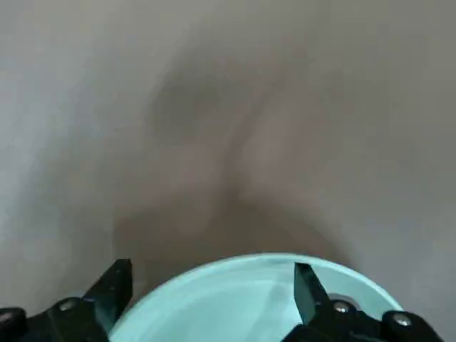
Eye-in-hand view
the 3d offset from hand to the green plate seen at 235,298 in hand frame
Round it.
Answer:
The three-part move needed to put the fingertips on the green plate seen at 235,298 is 1 cm right, 2 cm down and 0 cm back.
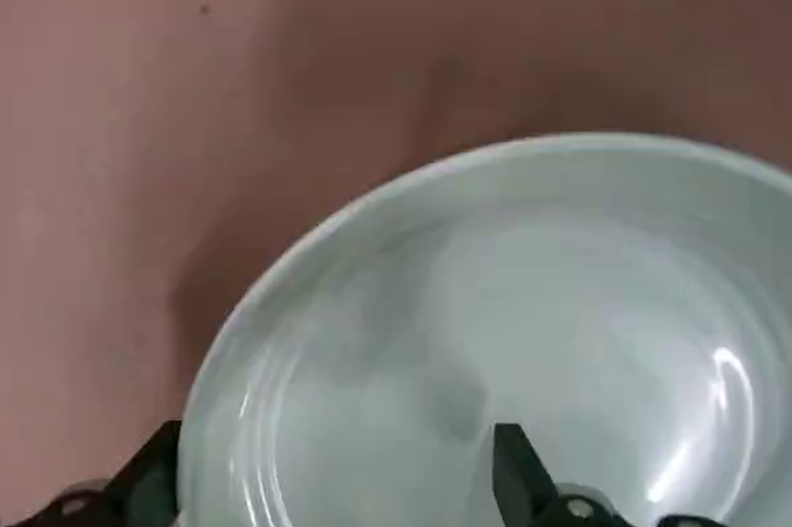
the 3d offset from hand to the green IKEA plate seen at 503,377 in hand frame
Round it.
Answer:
The three-part move needed to put the fingertips on the green IKEA plate seen at 503,377 is 5 cm right, 2 cm up and 1 cm back.
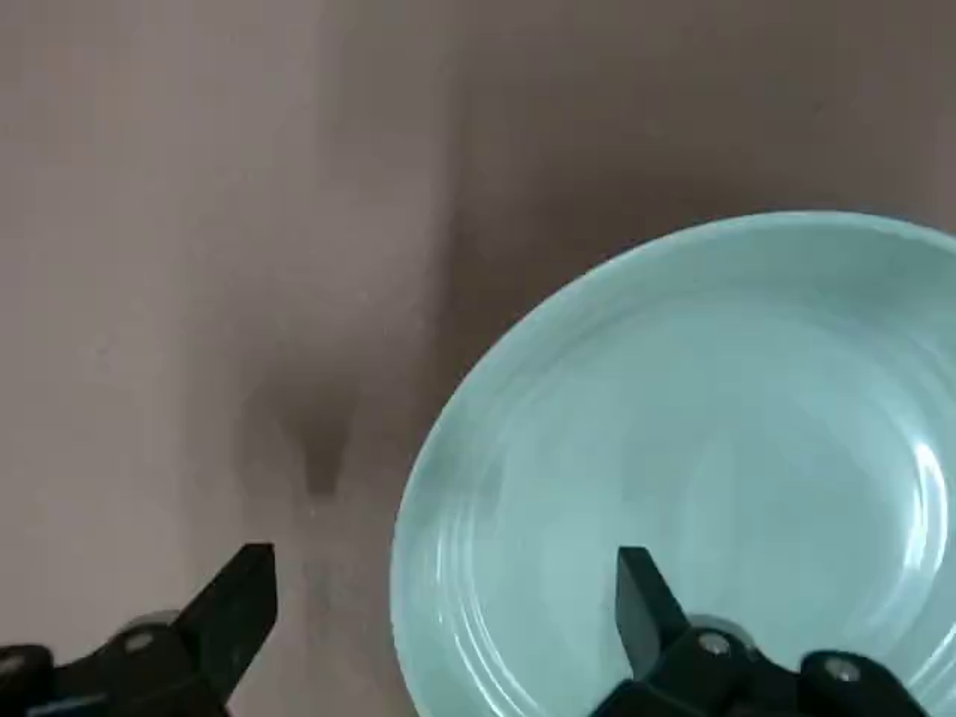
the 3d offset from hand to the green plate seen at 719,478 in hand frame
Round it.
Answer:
The three-part move needed to put the fingertips on the green plate seen at 719,478 is 8 cm right, 2 cm up and 2 cm forward.
